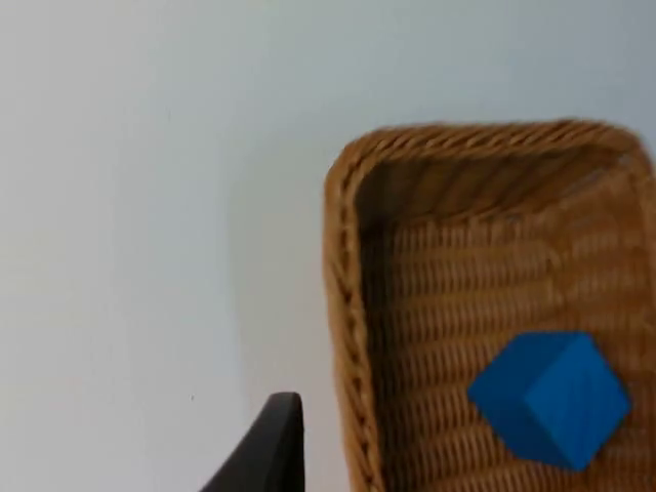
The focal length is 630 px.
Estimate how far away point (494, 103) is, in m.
0.396
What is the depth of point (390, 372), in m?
0.345
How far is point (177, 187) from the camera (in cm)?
32.0
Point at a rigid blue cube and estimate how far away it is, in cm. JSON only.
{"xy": [549, 395], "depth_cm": 31.7}
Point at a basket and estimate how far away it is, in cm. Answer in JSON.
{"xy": [473, 236], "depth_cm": 37.3}
